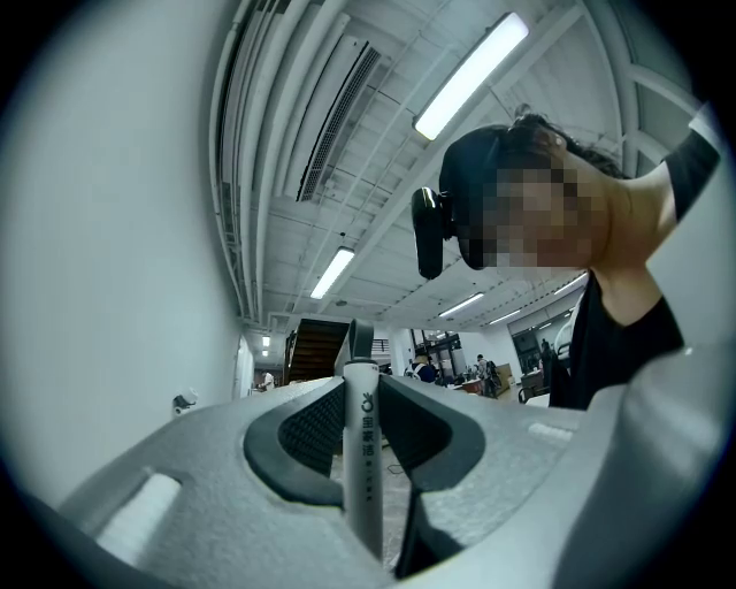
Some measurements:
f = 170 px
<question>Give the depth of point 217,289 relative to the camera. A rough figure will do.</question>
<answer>6 ft</answer>
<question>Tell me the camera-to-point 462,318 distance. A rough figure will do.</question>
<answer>17 ft</answer>
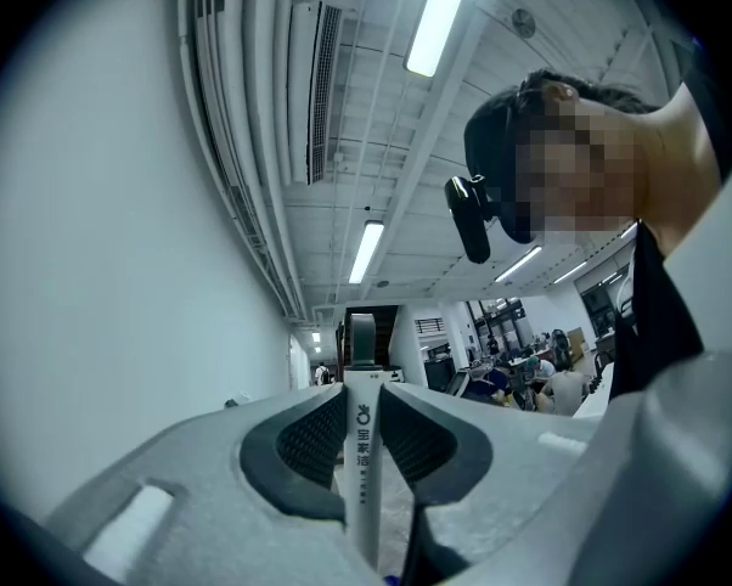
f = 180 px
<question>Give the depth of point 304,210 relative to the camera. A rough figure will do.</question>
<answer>6 ft</answer>
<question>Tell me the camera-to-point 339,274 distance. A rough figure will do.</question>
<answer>9 ft</answer>
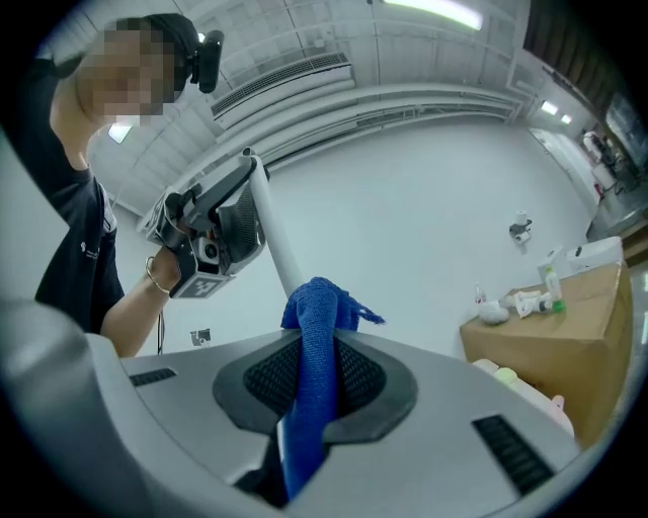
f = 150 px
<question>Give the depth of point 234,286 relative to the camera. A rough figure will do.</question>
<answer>4 ft</answer>
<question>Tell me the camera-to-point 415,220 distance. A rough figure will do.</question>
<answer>3 ft</answer>
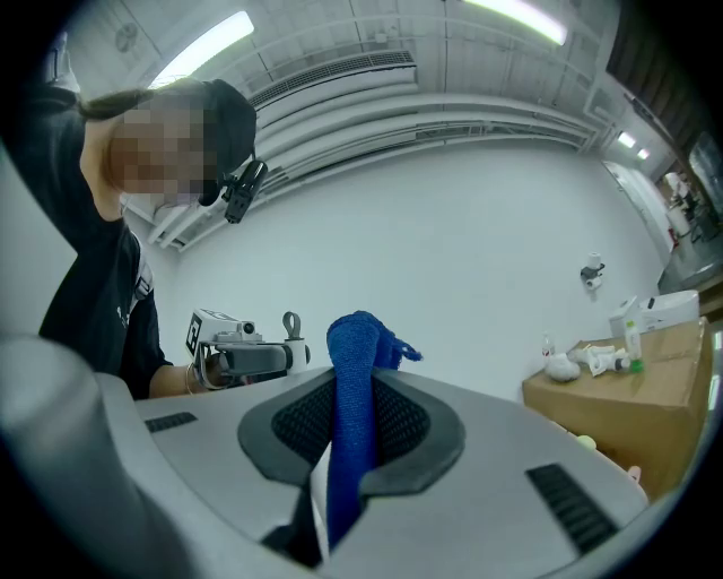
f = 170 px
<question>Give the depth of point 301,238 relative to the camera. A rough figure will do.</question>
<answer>4 ft</answer>
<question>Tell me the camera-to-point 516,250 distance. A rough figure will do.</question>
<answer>3 ft</answer>
